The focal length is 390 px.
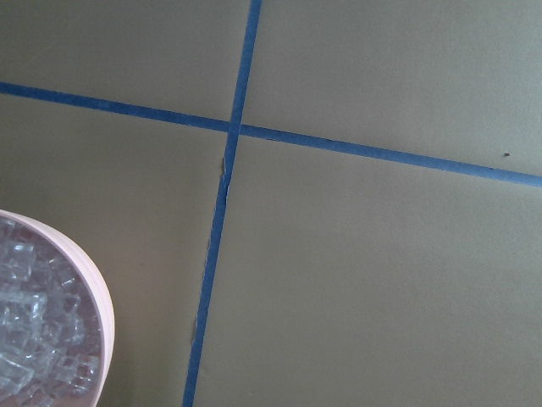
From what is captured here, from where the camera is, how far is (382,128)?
0.370 meters

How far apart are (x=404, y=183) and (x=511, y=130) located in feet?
0.380

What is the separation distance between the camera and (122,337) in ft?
1.202

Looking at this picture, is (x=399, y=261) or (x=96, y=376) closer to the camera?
(x=96, y=376)

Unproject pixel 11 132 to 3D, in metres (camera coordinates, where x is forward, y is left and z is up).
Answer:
(0.357, 0.238, 0.064)

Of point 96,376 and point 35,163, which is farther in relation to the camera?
point 35,163

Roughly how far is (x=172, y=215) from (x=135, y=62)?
0.145 m

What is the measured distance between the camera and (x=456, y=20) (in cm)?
37.0

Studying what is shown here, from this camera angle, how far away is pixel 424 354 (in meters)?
0.379

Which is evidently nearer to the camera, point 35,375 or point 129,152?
point 35,375

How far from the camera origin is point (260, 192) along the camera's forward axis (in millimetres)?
368

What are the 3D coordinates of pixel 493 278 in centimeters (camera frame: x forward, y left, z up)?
(38.0, -21.5, -7.4)

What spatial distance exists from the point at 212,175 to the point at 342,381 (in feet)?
0.762

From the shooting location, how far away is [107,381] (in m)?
0.369

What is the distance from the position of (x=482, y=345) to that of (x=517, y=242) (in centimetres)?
10.7

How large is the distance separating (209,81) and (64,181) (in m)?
0.162

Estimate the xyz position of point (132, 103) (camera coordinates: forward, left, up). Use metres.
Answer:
(0.361, 0.128, 0.091)

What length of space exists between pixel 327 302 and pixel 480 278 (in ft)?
0.495

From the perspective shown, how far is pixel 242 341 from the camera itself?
0.372 metres

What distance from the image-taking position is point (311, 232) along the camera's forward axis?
371mm

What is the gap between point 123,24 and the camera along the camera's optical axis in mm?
358
